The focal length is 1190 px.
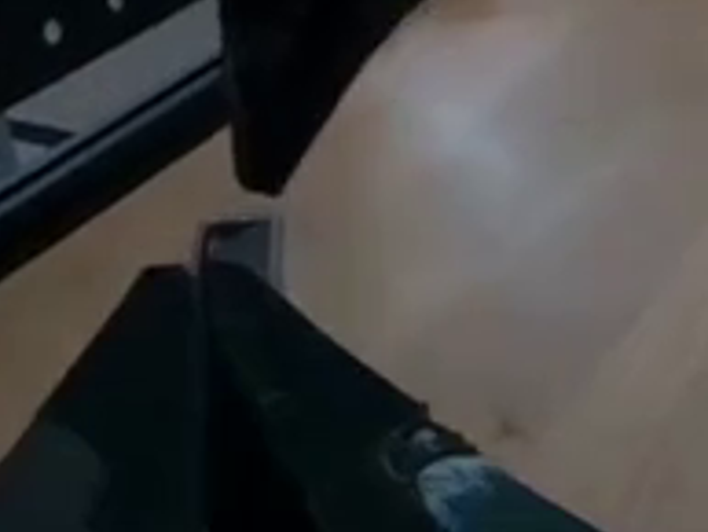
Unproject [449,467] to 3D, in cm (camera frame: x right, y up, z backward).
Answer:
(0.5, -1.2, -7.4)

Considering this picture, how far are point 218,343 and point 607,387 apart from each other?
0.216m

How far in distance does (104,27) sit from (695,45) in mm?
213

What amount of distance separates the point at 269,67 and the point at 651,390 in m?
0.113

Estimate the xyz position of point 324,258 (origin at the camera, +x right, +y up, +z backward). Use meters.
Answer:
(-0.010, 0.002, -0.351)

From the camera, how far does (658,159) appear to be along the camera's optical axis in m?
0.383

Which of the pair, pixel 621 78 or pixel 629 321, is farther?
pixel 621 78

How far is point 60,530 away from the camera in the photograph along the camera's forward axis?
61 mm

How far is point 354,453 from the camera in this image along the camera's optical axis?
0.074 metres

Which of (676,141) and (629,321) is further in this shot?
(676,141)

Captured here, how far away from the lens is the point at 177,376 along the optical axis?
0.268ft

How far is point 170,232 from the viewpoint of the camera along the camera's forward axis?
372 mm

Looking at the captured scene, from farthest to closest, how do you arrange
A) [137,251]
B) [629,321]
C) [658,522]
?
[137,251] > [629,321] > [658,522]

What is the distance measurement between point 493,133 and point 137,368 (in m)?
0.335

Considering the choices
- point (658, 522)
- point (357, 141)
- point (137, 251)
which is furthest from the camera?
point (357, 141)

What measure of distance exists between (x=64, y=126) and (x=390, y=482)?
1.129ft

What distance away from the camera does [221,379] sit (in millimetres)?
85

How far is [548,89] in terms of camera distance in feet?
1.430

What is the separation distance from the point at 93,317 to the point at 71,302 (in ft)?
0.042

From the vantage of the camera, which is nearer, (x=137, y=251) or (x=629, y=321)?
(x=629, y=321)

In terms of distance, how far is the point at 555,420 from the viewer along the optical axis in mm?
284

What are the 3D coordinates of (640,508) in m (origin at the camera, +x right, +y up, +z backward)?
(0.054, -0.047, -0.260)

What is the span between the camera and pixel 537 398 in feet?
0.954
